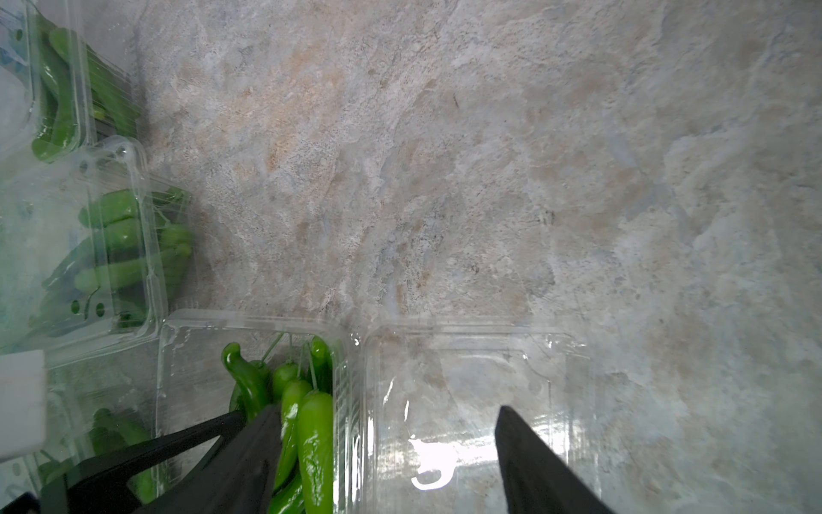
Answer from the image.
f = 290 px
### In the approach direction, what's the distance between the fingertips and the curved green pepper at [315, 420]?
2.0 inches

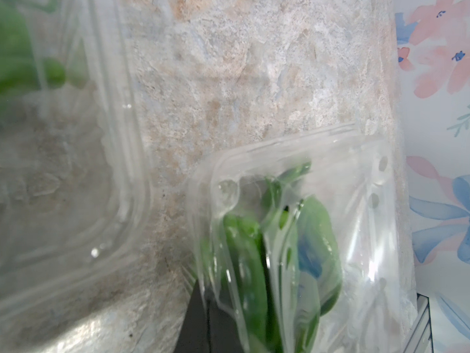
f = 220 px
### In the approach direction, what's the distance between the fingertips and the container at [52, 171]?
0.8 inches

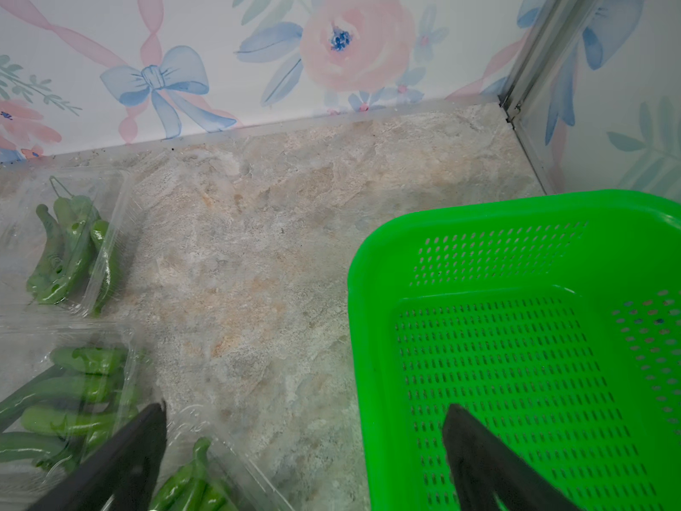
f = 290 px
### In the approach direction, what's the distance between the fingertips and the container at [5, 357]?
7.0 inches

